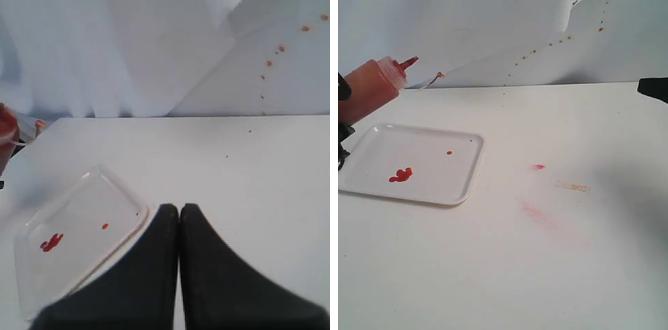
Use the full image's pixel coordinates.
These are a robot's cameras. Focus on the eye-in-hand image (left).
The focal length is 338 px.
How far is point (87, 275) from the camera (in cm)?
41.9
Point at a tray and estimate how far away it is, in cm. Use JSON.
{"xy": [123, 240], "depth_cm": 43.3}
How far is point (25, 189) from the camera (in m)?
0.800
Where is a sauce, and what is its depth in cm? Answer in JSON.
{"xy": [50, 242], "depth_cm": 53.2}
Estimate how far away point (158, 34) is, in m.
0.496
